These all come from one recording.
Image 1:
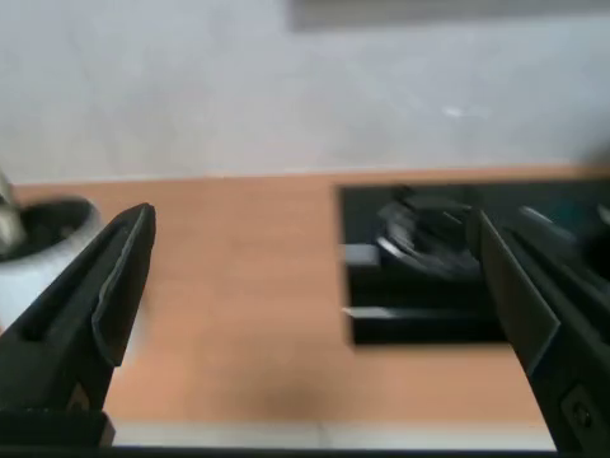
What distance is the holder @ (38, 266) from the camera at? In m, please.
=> 0.402 m
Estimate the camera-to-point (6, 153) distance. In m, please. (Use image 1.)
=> 0.906 m
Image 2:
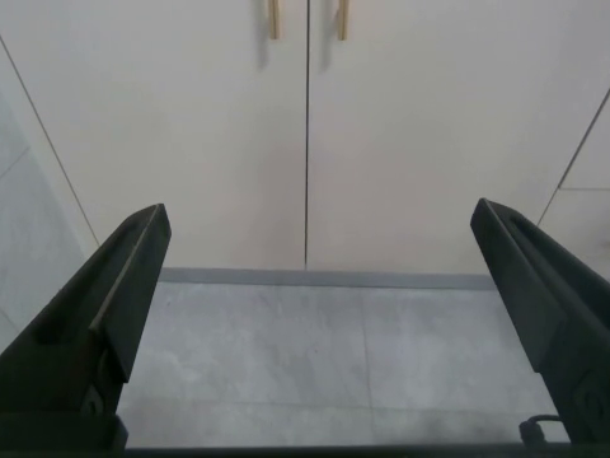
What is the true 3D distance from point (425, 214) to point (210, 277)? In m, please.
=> 0.488 m
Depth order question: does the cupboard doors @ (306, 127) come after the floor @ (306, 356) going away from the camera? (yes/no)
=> no
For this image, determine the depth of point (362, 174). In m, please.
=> 0.667 m
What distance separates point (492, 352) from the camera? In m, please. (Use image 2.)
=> 0.843 m
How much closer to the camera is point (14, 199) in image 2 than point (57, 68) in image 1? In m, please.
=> 0.196 m
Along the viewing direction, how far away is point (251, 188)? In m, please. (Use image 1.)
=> 0.871 m
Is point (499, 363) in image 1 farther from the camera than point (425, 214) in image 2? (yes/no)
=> no
